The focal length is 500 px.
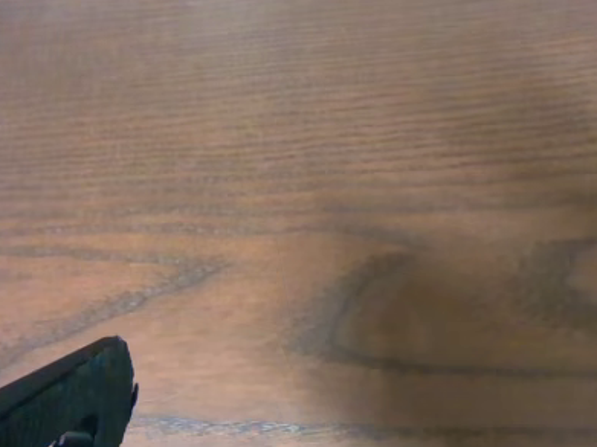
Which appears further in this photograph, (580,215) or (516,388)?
(580,215)

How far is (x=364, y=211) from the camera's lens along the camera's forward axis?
0.710 ft

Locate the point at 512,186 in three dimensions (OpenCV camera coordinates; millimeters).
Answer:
(94, -16, 207)

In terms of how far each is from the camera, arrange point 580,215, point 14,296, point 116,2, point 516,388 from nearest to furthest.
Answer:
point 516,388
point 580,215
point 14,296
point 116,2

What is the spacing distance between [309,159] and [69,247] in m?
0.114

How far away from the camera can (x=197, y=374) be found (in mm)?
203

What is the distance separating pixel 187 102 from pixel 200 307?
0.108 meters

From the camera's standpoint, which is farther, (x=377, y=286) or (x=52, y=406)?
(x=377, y=286)

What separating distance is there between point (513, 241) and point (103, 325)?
174mm

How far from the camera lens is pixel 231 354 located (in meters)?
0.203

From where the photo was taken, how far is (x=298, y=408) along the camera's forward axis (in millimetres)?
190

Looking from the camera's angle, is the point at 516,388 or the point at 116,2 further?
the point at 116,2

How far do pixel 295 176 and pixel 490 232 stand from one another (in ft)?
0.298

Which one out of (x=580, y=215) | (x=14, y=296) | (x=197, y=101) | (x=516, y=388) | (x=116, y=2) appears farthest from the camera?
(x=116, y=2)

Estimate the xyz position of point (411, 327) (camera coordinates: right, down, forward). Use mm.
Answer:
(45, 41, 193)

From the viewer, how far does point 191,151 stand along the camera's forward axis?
24.7 cm

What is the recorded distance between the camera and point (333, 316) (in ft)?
0.659

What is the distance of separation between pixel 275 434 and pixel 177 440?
0.037m

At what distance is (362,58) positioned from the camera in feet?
0.825

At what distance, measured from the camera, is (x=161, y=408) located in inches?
7.91

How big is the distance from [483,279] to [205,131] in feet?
0.487

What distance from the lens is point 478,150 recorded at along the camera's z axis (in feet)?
0.714

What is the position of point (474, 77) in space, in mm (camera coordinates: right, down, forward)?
(87, -73, 234)
